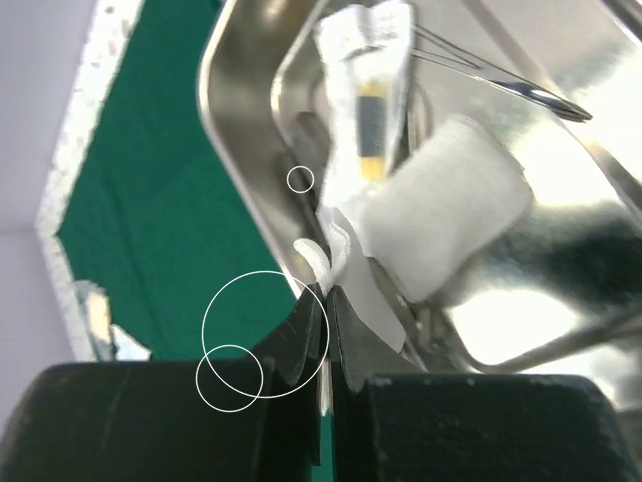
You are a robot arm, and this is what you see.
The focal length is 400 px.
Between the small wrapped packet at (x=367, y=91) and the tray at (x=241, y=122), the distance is 3.2 inches.
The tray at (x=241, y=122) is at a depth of 8.8 inches.
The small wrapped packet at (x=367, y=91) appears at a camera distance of 7.0 inches.
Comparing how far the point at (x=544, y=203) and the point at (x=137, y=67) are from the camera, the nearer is the point at (x=544, y=203).
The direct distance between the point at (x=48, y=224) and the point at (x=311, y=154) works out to 28.6 inches.
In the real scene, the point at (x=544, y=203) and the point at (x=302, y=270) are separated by 4.2 inches, point to point.
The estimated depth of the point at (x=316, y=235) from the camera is 8.4 inches.
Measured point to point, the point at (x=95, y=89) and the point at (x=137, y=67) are 5.0 inches apart.
